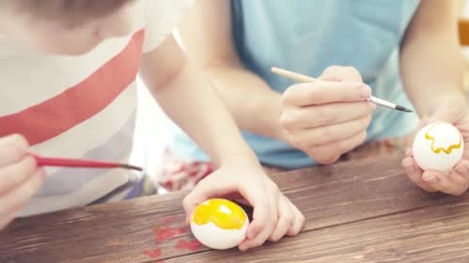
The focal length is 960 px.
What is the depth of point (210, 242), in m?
0.87
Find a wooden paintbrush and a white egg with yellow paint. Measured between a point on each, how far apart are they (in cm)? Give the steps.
Wooden paintbrush: at (313, 80), depth ≈ 96.1 cm
White egg with yellow paint: at (219, 224), depth ≈ 86.6 cm
Gap in the image plane ≈ 16.4 cm
Depth gap = 96.1 − 86.6 = 9.5 cm
Straight-line distance = √(gap in the image plane² + depth gap²) = √(16.4² + 9.5²) = 19.0 cm
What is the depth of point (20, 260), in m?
0.86
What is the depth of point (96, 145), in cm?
101.2
